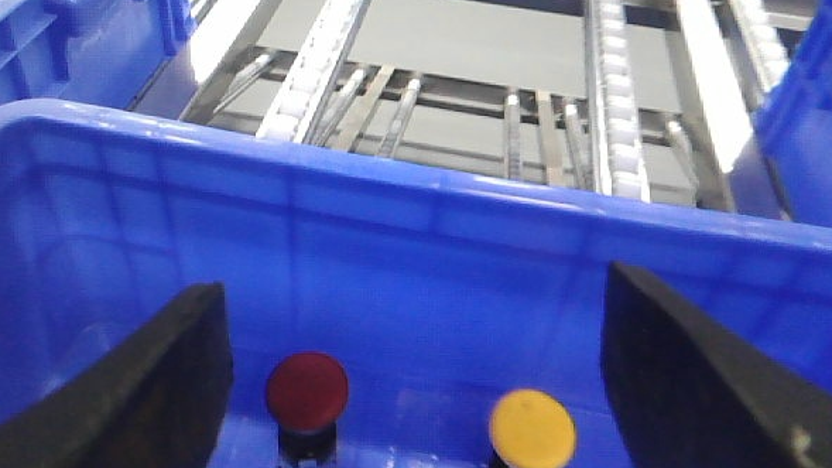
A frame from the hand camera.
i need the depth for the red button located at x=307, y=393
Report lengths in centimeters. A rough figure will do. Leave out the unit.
32
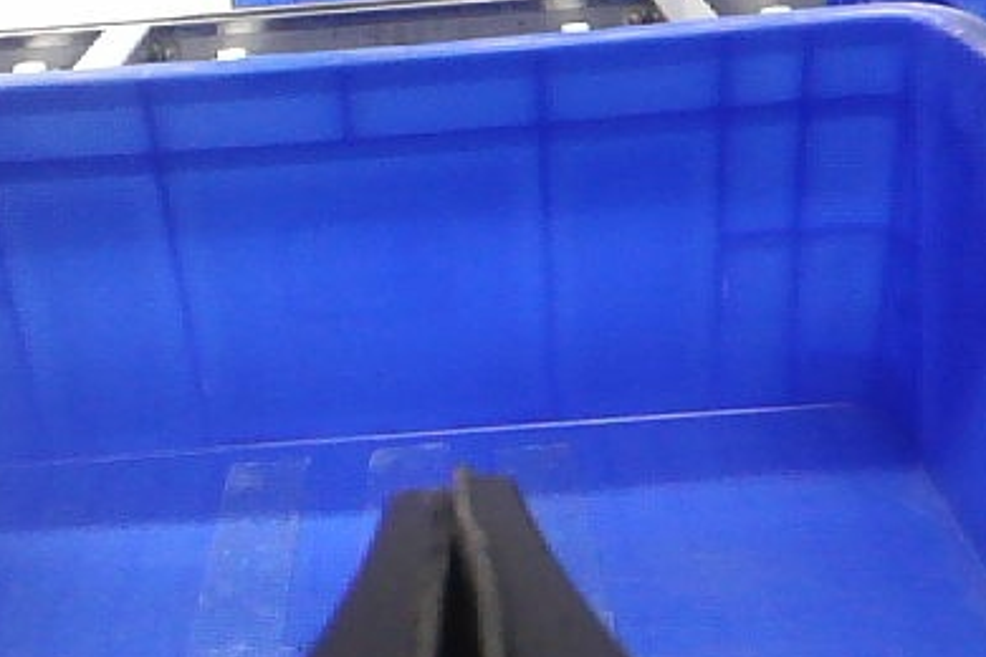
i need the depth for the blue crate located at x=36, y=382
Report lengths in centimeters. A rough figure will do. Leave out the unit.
48
